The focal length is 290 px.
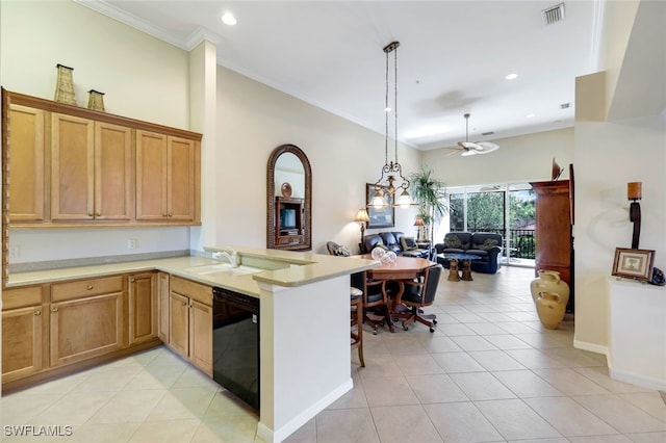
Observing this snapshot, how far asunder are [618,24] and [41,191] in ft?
15.5

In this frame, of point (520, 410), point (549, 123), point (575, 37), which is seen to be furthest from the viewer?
point (549, 123)

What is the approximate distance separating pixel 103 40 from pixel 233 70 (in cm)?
152

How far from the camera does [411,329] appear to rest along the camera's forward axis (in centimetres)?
369

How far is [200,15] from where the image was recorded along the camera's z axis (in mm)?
3139

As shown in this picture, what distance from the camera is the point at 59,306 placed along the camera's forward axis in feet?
8.09

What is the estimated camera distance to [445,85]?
4891mm

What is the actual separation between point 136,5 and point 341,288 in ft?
11.6

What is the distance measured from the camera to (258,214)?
4.52m

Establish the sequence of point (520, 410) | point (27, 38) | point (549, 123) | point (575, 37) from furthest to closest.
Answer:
point (549, 123), point (575, 37), point (27, 38), point (520, 410)

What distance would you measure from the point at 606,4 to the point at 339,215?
4633 mm

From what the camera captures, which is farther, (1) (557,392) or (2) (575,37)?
(2) (575,37)

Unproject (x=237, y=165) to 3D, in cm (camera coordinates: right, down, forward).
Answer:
(-139, -81, 424)

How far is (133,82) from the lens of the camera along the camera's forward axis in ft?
10.6

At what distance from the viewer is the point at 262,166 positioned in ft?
15.1

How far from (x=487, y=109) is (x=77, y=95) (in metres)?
6.59

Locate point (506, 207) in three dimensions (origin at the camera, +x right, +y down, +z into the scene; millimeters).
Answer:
(4810, -390, 8078)

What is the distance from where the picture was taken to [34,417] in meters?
2.06

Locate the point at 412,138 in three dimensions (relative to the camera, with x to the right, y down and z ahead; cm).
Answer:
(226, -235, 825)

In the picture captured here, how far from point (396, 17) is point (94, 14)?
3167 millimetres

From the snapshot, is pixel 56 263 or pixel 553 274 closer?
pixel 56 263

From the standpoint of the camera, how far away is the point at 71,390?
7.78 ft

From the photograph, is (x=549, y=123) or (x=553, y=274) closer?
(x=553, y=274)
